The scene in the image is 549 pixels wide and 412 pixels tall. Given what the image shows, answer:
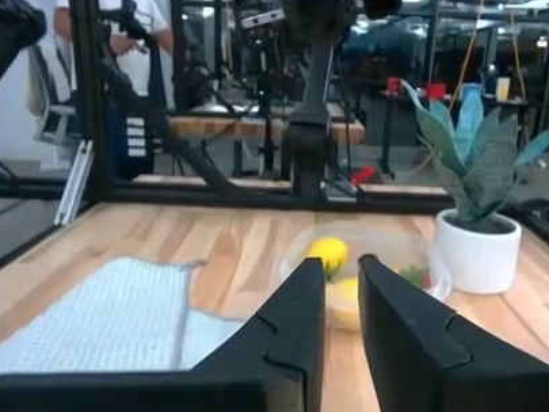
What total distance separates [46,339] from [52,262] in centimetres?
18.6

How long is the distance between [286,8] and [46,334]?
1.257ft

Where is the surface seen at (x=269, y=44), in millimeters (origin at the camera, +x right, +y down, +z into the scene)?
(-5, -184, 500)

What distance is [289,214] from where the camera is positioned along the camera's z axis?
2.409 ft

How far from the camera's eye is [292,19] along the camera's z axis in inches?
18.04

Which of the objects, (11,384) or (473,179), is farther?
(473,179)

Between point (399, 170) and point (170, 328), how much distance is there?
12.941ft

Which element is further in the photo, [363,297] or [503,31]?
[503,31]

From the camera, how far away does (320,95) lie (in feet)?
2.29

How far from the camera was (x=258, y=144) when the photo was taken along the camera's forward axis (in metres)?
1.81

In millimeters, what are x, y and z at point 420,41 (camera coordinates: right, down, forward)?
(1411, -1586, 4125)

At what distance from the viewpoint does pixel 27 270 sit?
0.54m

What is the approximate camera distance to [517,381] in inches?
1.74

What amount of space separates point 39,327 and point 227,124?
1.48 m

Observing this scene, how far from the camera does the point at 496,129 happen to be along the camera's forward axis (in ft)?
1.38

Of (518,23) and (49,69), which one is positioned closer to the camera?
(49,69)

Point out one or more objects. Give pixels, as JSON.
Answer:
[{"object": "lemon", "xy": [328, 254]}]

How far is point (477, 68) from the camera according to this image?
4114 millimetres
